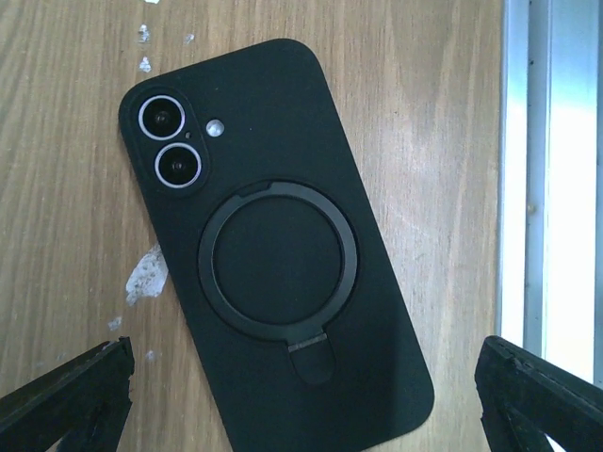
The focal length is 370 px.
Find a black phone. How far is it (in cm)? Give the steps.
Pixel: (258, 206)
Edge pixels: (177, 292), (375, 222)
Size in the image = sqrt((375 - 177)**2 + (292 - 222)**2) = 210 px
Actual size ~ 7.6 cm
Depth = focal length * actual size / size in the image = 370 * 7.6 / 210 = 13.4 cm
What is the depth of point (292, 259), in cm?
13.4
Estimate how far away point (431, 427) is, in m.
0.143
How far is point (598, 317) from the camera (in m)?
0.149
